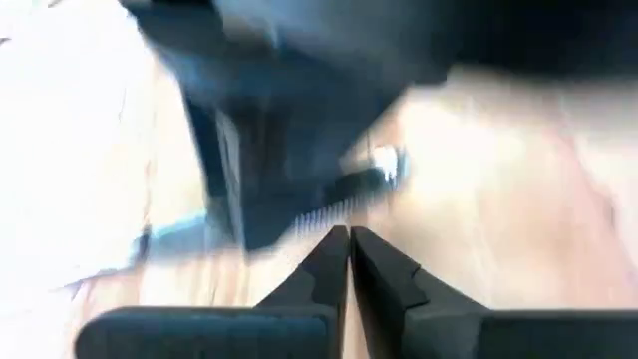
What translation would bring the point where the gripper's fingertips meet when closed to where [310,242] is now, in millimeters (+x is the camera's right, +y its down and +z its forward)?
(-14, 4, 15)

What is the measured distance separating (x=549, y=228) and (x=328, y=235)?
3.37 inches

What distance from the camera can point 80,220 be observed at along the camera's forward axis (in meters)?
0.133

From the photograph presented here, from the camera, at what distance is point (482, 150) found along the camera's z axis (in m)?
0.131

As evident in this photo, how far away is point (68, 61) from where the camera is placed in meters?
0.166

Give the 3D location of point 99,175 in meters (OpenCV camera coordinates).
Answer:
(-0.098, -0.003, 0.142)

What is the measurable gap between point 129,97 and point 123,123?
0.56 inches

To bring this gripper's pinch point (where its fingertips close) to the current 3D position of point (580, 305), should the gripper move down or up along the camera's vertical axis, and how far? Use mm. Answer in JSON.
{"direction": "down", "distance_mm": 22}

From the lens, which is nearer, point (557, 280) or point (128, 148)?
point (557, 280)

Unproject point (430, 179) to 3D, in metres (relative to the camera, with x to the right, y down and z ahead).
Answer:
(0.044, -0.001, 0.130)

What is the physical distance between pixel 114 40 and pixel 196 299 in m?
0.142

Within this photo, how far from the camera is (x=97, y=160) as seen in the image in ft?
0.475

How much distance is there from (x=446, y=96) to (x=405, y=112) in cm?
2.0

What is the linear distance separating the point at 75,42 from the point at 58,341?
0.483 ft

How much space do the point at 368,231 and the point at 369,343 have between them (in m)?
0.030

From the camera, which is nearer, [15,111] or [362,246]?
[362,246]

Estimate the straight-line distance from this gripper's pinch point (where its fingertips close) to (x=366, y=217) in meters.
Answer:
0.018

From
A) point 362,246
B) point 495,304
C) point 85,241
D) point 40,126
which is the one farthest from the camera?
point 40,126

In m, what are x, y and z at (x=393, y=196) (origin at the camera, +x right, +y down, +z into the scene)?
(0.028, 0.006, 0.127)

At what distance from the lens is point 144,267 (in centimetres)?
12.5

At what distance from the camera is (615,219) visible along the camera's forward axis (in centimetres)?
11.5

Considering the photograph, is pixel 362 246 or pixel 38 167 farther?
pixel 38 167

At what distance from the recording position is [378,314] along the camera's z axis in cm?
7.3

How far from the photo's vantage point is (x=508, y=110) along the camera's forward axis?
13.5cm

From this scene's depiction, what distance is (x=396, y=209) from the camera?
12.6cm

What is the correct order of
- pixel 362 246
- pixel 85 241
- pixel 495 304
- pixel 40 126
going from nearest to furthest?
pixel 362 246
pixel 495 304
pixel 85 241
pixel 40 126

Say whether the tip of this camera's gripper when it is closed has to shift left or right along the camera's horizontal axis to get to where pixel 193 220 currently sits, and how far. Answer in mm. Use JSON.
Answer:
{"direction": "left", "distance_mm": 62}
